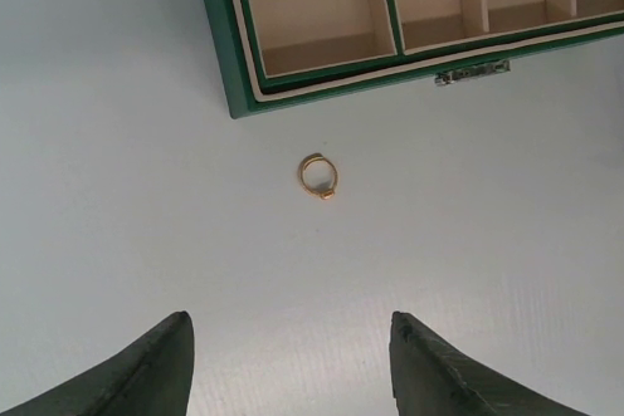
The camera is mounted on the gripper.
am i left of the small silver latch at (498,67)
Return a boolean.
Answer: true
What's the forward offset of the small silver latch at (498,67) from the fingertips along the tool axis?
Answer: Estimated 170 millimetres.
